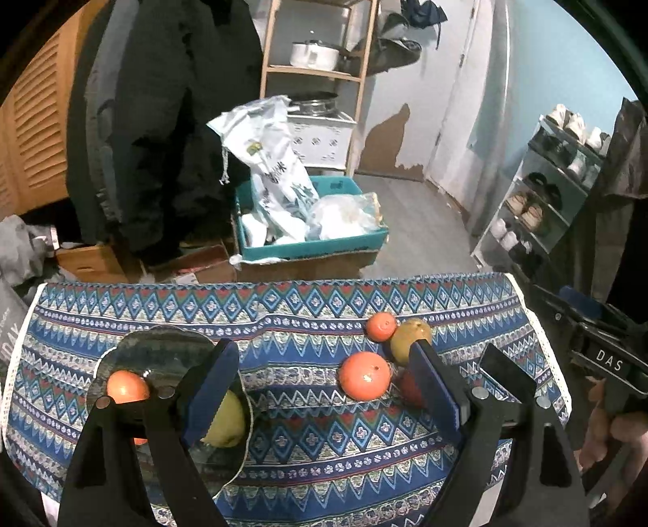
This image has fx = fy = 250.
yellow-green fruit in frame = yes
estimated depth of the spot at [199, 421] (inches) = 2.6
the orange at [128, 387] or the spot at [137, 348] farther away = spot at [137, 348]
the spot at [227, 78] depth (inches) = 16.5
